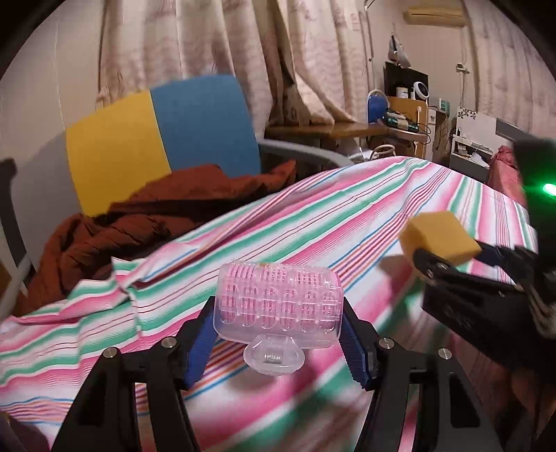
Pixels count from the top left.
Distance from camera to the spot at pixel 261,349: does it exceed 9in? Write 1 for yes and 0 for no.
0
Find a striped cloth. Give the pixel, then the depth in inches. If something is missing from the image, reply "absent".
295,222, 10.8in
